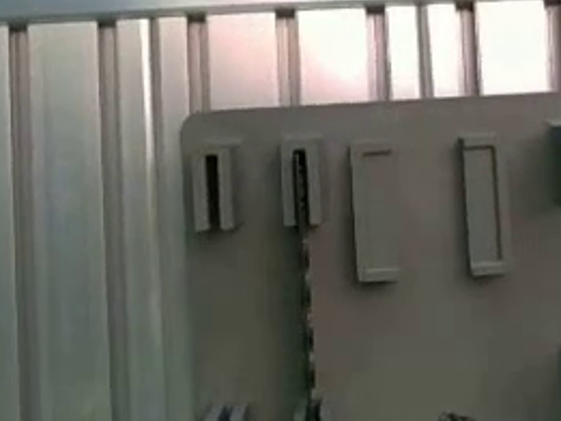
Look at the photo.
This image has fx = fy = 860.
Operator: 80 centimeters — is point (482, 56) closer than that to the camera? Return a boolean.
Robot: true
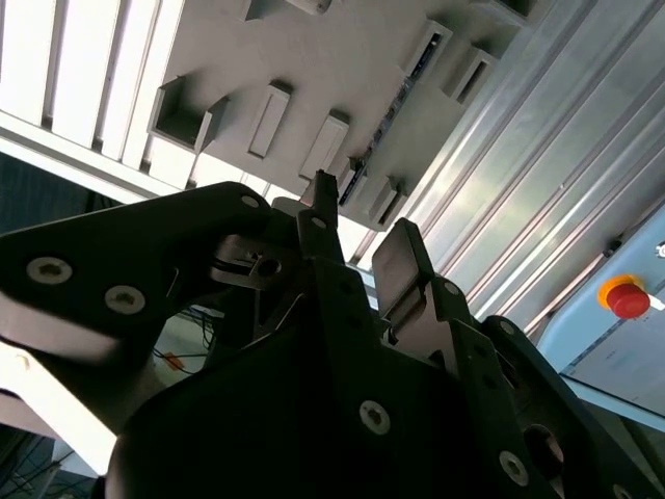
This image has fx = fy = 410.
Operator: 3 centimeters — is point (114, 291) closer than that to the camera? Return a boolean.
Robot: false
